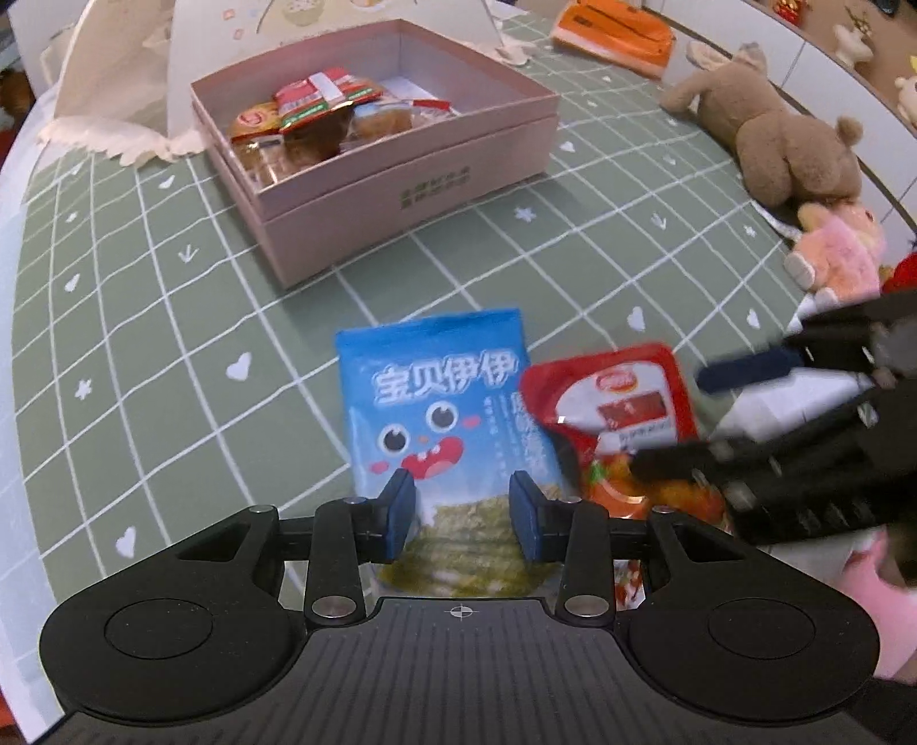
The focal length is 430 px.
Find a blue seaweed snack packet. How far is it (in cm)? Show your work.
Location: (431, 389)
Edge pixels: (349, 432), (524, 407)
Size in pixels = sqrt((524 - 349)^2 + (432 - 407)^2) = 177 px
Physical size ≈ 7.5 cm
Depth = focal length * physical size / size in pixels = 430 * 7.5 / 177 = 18.2 cm
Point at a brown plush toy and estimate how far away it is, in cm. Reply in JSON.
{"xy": [788, 153], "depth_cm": 27.2}
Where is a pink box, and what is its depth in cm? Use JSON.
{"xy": [371, 192], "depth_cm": 20.1}
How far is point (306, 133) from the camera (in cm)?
21.2
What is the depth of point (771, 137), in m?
0.285
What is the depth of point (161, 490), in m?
0.161
